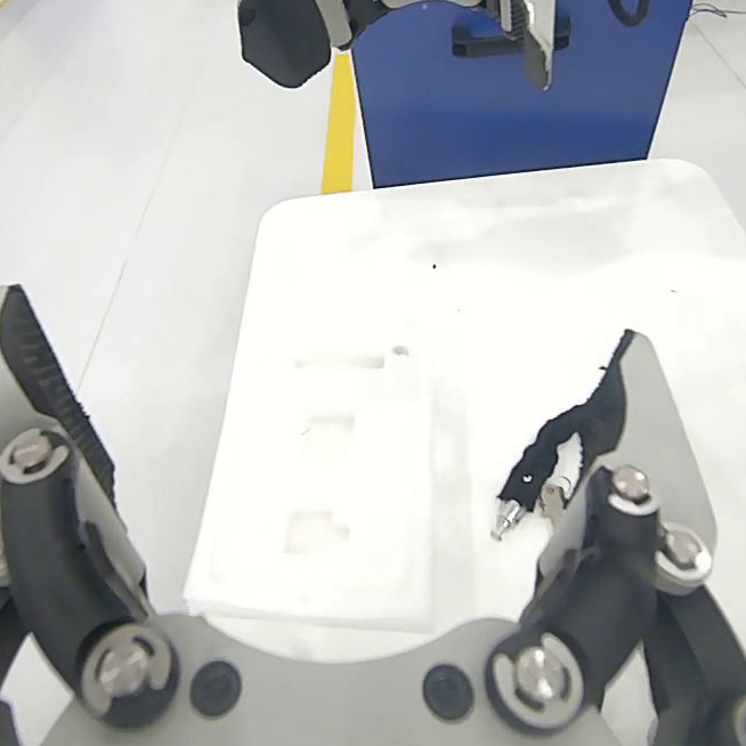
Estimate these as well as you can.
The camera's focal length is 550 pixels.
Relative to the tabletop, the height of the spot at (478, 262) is 0.000 m.
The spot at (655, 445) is 0.398 m above the tabletop.
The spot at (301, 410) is 0.028 m above the tabletop.
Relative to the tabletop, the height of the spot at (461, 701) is 0.421 m.
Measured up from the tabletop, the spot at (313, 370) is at 0.028 m.
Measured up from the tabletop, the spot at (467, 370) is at 0.000 m.
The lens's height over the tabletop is 0.492 m.
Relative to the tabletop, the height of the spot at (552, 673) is 0.420 m.
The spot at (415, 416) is 0.031 m above the tabletop.
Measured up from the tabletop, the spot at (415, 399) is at 0.030 m.
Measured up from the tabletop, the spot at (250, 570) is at 0.033 m.
